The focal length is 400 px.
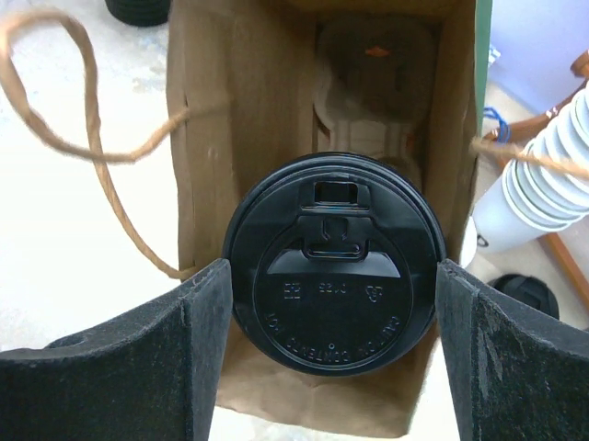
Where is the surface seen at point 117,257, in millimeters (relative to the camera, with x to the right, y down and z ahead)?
(-176, 38, 421)

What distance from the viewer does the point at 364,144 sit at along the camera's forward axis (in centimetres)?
24.6

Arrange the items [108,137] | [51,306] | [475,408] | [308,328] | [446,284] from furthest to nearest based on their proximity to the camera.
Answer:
[108,137] → [51,306] → [308,328] → [446,284] → [475,408]

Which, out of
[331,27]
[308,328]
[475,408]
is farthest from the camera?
[331,27]

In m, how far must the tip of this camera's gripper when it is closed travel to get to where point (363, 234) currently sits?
0.018

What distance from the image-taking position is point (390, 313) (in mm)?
144

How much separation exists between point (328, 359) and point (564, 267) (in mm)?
439

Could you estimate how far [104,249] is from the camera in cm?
42.3

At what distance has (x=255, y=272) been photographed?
14.6cm

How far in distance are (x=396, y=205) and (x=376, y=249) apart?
0.017 metres

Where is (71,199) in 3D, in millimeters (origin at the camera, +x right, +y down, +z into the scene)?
(-230, -21, 441)

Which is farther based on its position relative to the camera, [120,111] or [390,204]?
[120,111]

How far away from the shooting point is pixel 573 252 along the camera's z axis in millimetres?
486

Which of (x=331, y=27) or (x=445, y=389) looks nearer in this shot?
(x=331, y=27)

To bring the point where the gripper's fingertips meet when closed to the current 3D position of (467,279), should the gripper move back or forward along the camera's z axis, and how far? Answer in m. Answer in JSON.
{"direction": "back", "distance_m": 0.034}

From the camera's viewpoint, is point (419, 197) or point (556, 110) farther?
point (556, 110)

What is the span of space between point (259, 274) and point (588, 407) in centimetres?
10.9

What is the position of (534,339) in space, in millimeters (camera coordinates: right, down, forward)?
(46, 23, 71)

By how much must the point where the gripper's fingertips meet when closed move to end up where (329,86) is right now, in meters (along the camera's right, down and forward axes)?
(0.006, -0.098, 0.092)

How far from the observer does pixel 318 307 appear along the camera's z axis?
0.481 feet

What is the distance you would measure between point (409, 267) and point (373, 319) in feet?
0.077

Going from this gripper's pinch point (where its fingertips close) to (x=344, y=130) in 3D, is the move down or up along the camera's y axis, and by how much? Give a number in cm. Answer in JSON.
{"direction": "up", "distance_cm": 7.4}

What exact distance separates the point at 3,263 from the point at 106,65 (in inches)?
10.26

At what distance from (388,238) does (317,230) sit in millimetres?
26

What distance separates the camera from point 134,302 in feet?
1.326

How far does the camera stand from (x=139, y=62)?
52.7 cm

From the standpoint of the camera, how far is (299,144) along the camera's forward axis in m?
0.248
